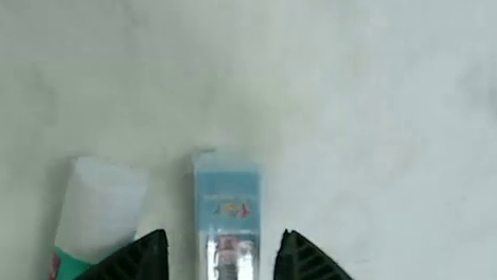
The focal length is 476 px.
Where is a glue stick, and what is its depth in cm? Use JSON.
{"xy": [95, 210], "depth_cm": 12.3}
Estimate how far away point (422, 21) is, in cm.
12.4
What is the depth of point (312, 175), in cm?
13.4
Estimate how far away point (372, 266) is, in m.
0.142
